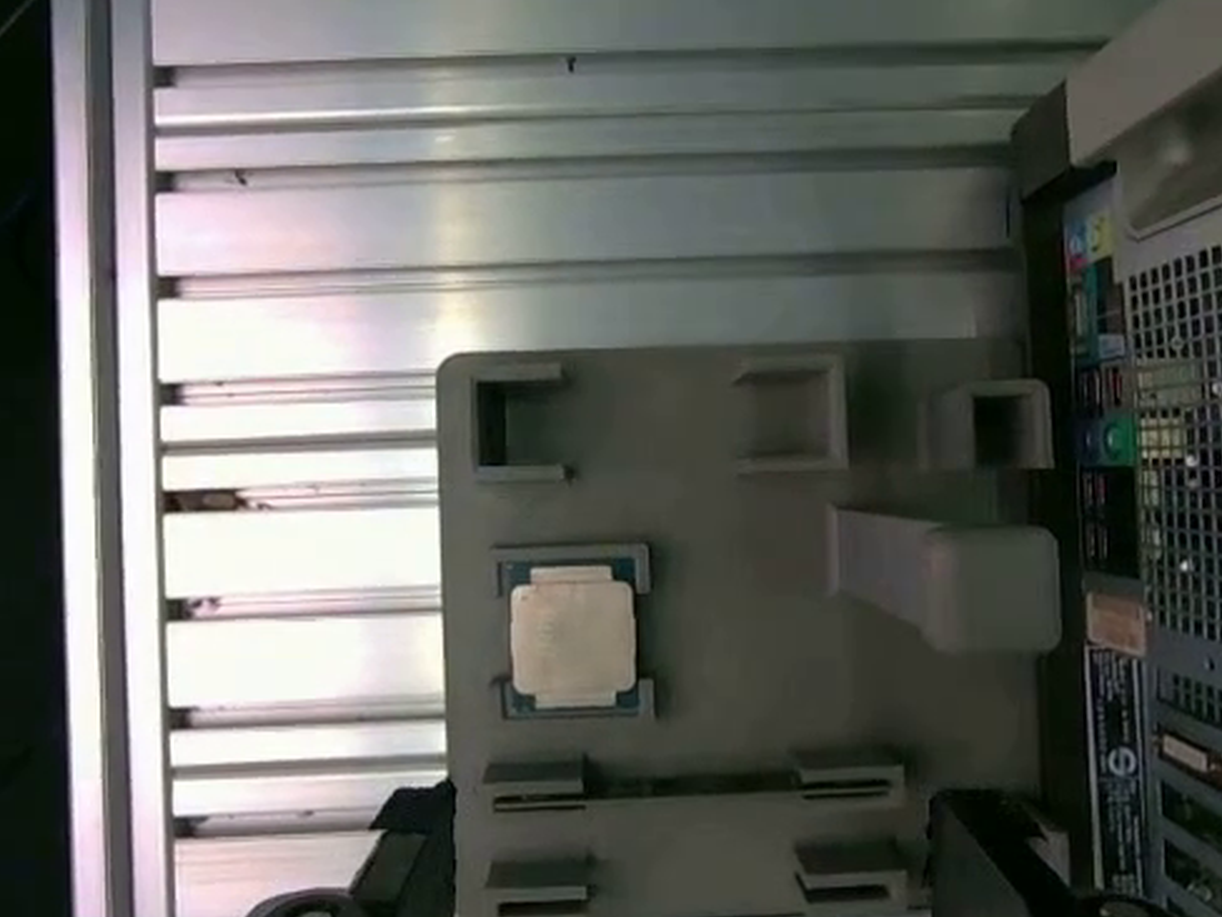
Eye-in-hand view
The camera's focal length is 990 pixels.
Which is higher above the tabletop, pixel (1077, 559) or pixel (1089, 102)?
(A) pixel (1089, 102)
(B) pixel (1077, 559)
A
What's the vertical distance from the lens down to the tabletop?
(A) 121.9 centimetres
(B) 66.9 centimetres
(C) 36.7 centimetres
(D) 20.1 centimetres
C
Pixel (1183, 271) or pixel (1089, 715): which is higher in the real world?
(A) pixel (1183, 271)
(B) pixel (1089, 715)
A
